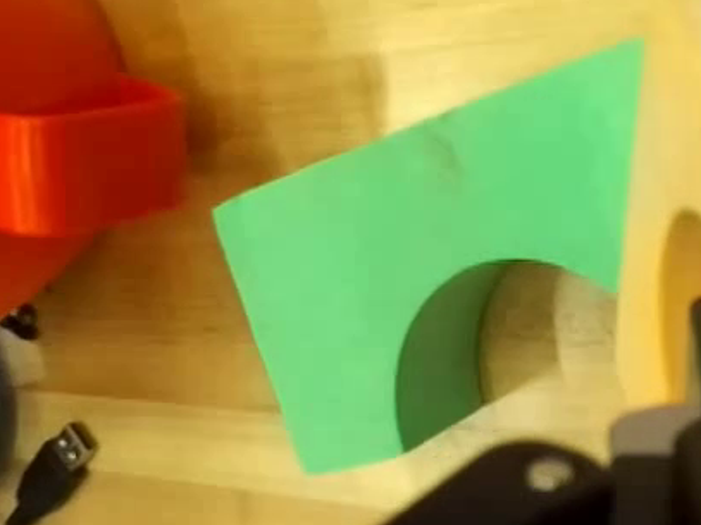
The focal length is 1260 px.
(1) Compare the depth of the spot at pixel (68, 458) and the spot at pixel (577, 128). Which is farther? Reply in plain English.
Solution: It's the spot at pixel (68, 458).
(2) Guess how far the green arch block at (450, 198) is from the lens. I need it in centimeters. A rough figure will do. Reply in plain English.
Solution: I'd say 29 centimeters.
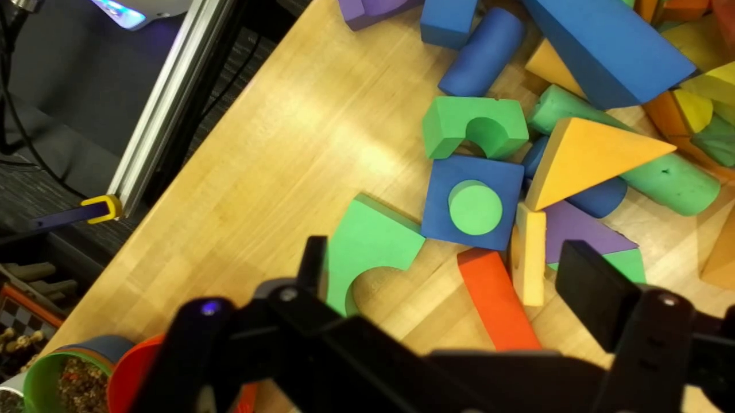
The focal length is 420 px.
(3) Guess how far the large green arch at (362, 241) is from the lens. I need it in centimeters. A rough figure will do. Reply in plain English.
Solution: I'd say 38 centimeters.
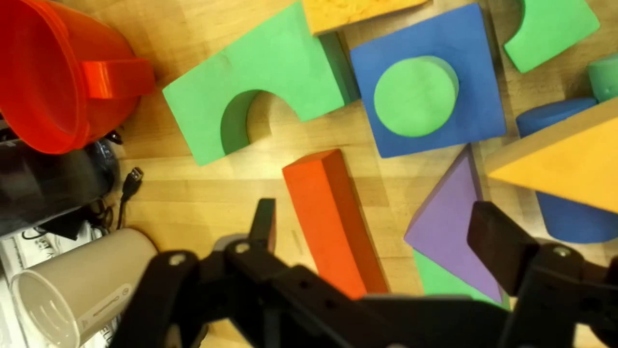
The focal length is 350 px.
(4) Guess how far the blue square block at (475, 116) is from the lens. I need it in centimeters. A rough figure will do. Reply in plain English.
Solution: I'd say 20 centimeters.
